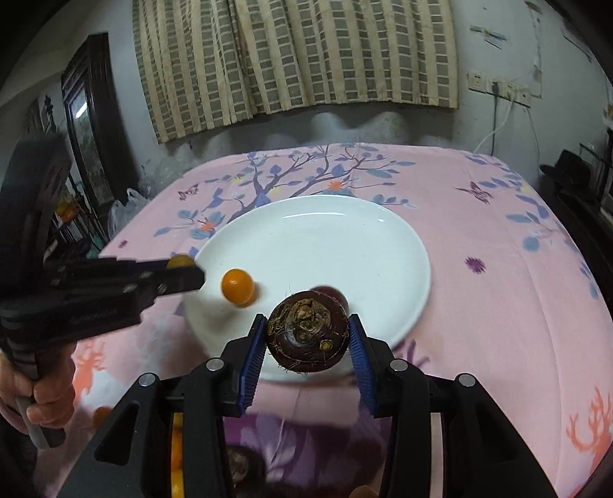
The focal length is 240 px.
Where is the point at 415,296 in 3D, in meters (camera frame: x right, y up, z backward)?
(0.090, -0.030, -0.182)

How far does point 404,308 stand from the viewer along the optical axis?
183 mm

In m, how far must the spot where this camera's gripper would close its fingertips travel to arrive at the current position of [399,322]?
0.08

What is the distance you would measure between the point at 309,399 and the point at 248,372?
110 mm

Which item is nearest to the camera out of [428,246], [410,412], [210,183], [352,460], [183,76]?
[410,412]

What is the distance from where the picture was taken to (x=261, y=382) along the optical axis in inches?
6.89

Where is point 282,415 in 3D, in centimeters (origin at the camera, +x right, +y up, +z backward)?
(-2.0, -11.9, -15.2)

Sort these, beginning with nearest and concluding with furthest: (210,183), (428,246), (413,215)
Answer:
1. (428,246)
2. (413,215)
3. (210,183)

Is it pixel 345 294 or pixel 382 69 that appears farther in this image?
pixel 382 69

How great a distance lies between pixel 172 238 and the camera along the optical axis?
1.200ft

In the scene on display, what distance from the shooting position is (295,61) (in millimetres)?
625

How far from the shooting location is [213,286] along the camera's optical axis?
0.25 metres

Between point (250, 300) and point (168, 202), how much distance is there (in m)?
0.41

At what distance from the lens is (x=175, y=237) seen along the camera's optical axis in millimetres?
367

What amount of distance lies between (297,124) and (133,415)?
1070 mm

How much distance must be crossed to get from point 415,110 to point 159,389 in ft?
3.47

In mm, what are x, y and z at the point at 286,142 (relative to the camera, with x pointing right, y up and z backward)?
(-100, 535, -973)

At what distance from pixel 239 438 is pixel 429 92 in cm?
99.0

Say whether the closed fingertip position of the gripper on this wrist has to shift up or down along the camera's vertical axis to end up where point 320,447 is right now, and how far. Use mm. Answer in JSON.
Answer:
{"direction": "down", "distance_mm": 97}

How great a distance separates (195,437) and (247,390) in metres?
0.03

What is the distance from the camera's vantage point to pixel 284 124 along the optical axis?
2.993ft

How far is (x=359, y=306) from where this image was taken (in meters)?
0.21

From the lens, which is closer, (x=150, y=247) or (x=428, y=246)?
(x=428, y=246)

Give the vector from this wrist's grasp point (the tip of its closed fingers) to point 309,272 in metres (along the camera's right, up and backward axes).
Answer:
(0.000, 0.023, -0.130)

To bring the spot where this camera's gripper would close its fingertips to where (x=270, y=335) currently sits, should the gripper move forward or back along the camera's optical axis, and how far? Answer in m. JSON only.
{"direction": "back", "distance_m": 0.019}

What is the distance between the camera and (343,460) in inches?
4.75

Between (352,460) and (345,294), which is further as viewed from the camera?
(345,294)
